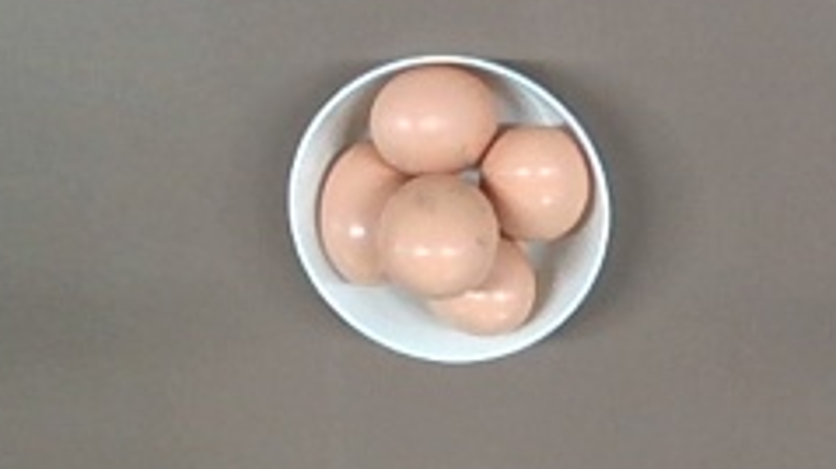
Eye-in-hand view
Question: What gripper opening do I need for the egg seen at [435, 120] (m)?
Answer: 0.044 metres

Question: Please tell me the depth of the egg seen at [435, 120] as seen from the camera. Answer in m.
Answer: 0.481 metres

